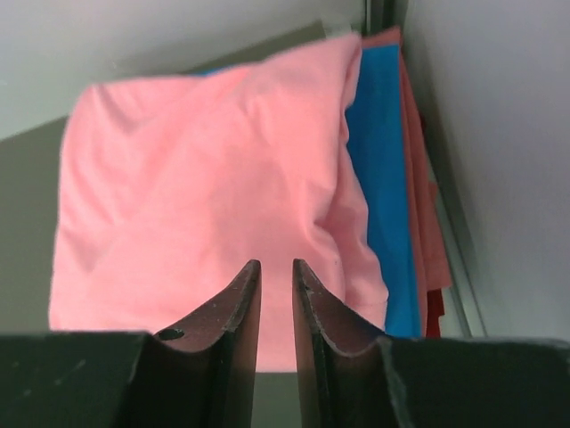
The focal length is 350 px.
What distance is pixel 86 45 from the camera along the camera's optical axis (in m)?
0.28

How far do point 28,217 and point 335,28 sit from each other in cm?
35.5

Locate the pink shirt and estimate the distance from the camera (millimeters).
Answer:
(205, 178), 220 millimeters

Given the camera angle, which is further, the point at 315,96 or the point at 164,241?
the point at 164,241

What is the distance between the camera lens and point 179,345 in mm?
64

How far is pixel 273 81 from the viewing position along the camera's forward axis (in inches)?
8.32

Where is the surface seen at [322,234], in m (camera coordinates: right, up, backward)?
(0.021, -0.009, -0.193)

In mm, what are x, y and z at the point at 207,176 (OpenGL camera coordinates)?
(-48, 25, -220)

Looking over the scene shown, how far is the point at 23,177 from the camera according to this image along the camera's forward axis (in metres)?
0.36

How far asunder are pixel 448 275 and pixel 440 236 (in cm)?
2.6

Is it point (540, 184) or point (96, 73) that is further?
point (96, 73)

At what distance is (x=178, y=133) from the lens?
0.24 meters

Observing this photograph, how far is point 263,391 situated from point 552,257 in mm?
225

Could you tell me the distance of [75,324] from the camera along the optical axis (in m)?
0.23

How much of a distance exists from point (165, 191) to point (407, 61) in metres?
0.23

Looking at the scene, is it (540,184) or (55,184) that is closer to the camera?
(540,184)

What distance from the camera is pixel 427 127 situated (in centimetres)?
28.5

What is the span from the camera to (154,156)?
23.8 cm
